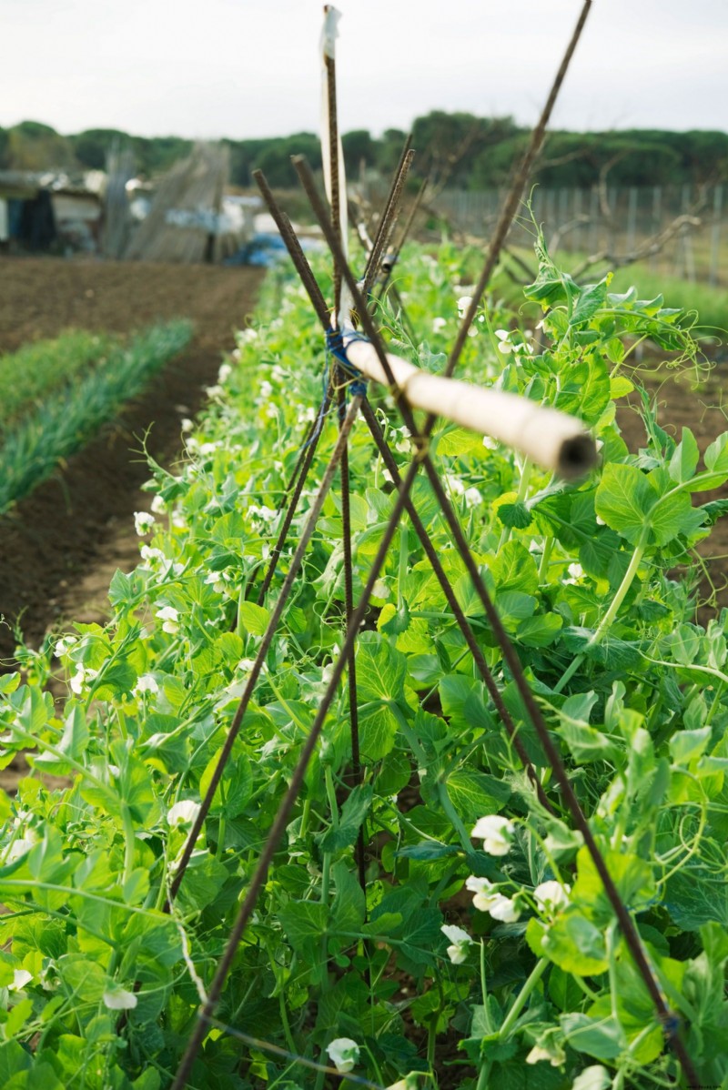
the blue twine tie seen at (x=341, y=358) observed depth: 61.6 in
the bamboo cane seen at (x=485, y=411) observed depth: 45.4 in
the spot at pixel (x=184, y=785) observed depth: 63.7 in
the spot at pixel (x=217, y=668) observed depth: 71.0 in
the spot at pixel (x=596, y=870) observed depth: 49.8 in
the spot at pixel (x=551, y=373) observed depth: 68.0 in
